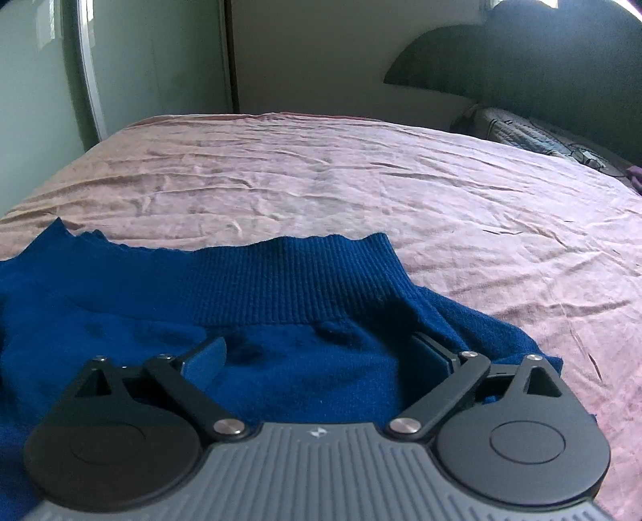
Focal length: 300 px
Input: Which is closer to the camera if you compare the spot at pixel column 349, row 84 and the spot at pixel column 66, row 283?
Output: spot at pixel column 66, row 283
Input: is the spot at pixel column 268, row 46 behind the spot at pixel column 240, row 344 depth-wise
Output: yes
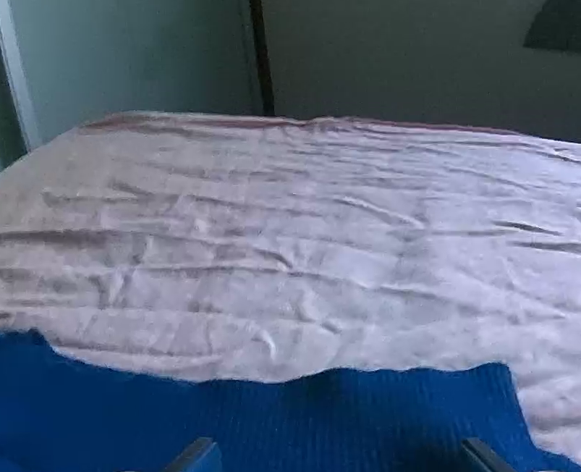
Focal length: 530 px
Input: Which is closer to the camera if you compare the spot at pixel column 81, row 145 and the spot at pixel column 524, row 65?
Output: spot at pixel column 81, row 145
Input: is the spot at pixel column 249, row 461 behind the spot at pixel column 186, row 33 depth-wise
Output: no
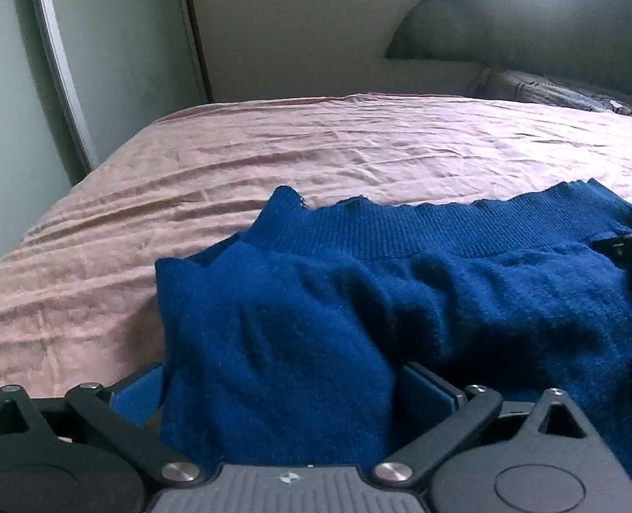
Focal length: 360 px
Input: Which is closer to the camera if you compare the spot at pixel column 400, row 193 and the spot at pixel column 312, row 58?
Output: spot at pixel column 400, row 193
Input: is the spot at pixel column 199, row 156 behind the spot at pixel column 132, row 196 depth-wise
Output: yes
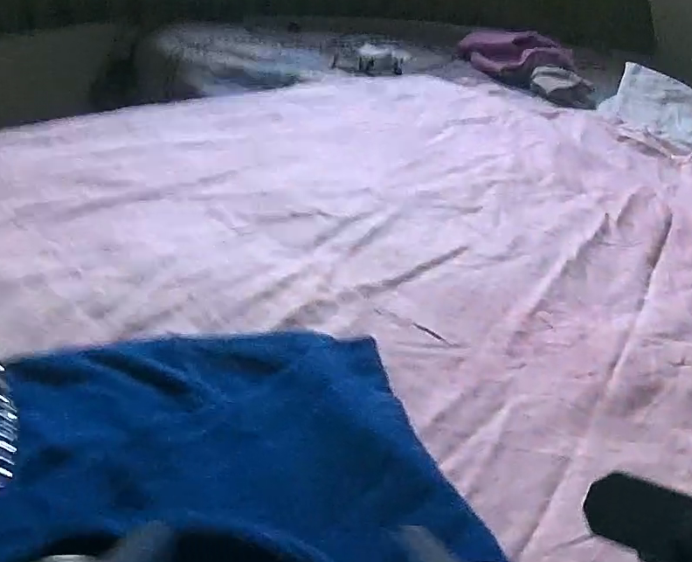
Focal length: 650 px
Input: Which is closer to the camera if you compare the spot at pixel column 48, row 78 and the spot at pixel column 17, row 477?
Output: spot at pixel column 17, row 477
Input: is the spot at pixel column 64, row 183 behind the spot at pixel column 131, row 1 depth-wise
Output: no
